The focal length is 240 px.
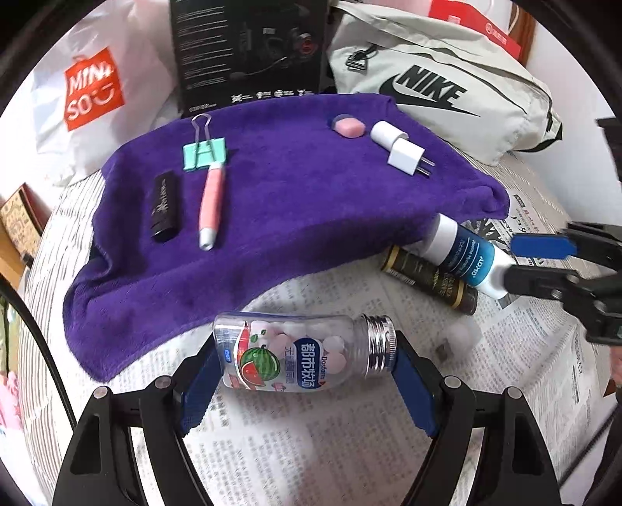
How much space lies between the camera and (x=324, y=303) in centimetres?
14.3

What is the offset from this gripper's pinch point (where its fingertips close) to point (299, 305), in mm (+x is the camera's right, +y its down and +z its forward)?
(-4, -14, 10)

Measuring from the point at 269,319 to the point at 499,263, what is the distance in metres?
0.155

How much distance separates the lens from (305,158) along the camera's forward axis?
0.208 metres

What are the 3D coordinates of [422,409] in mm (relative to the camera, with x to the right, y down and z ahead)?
(41, 50, 68)

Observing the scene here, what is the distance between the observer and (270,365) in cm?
9.6

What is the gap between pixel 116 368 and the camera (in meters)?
0.106

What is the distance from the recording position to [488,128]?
213 mm

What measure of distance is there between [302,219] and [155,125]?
271 millimetres

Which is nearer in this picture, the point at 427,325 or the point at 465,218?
the point at 427,325

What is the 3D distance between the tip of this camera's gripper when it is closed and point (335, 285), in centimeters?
3.6

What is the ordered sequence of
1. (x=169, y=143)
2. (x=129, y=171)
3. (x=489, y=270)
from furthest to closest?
(x=169, y=143) > (x=129, y=171) > (x=489, y=270)

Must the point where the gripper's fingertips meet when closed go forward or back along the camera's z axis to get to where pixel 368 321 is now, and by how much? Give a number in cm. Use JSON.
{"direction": "back", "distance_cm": 2.6}

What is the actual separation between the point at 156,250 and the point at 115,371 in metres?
0.091

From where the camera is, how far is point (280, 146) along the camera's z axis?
218 millimetres

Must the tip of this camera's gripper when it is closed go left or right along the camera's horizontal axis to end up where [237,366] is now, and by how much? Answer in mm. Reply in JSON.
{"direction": "left", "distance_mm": 31}

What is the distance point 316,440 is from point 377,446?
0.109ft

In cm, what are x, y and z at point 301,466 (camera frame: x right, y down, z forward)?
(-0.3, 10.0, 9.2)

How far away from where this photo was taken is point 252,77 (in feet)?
0.816

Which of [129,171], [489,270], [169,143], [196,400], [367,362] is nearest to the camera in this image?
[196,400]

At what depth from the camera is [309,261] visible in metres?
0.135

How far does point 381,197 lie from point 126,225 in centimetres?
21.3

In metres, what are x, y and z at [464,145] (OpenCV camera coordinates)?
(0.231, -0.183, 0.258)

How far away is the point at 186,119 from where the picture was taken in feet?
0.653

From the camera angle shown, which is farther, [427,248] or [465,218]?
[465,218]

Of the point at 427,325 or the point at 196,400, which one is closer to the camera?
the point at 196,400

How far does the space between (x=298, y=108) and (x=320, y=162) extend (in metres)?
0.097
